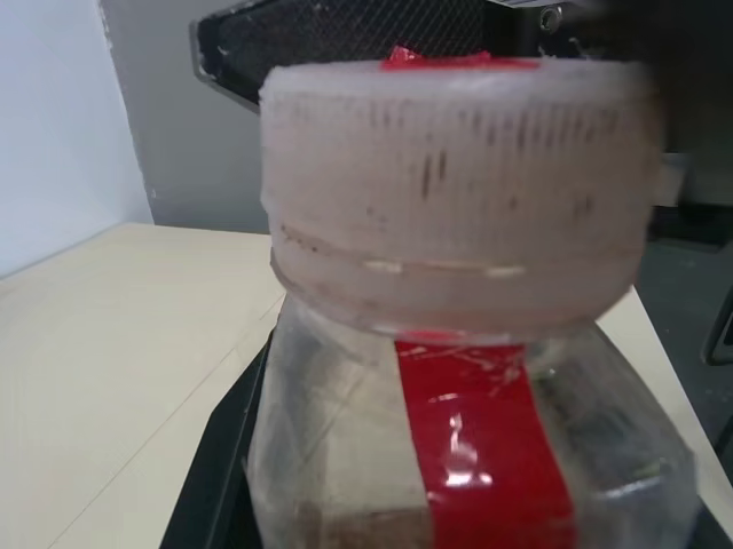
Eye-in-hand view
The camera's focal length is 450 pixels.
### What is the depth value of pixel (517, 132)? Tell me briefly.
Its depth is about 2.4 inches.

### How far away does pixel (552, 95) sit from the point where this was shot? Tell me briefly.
Roughly 2.4 inches.

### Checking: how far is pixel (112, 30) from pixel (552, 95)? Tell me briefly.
They're about 33.0 inches apart.

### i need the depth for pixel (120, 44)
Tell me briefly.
Maybe 27.3 inches.

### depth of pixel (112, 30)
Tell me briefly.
27.1 inches.

